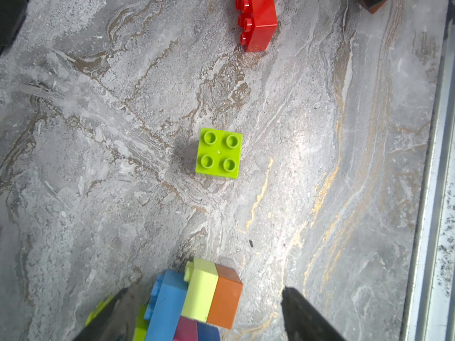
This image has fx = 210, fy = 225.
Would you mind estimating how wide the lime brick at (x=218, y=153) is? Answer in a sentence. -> To grasp the lime brick at (x=218, y=153), the gripper must open about 31 millimeters.
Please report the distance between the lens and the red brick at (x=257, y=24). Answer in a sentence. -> The camera sees the red brick at (x=257, y=24) at a depth of 169 millimeters.
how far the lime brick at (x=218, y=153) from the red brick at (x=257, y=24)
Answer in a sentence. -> Measured in 3D, the distance from the lime brick at (x=218, y=153) to the red brick at (x=257, y=24) is 104 millimeters.
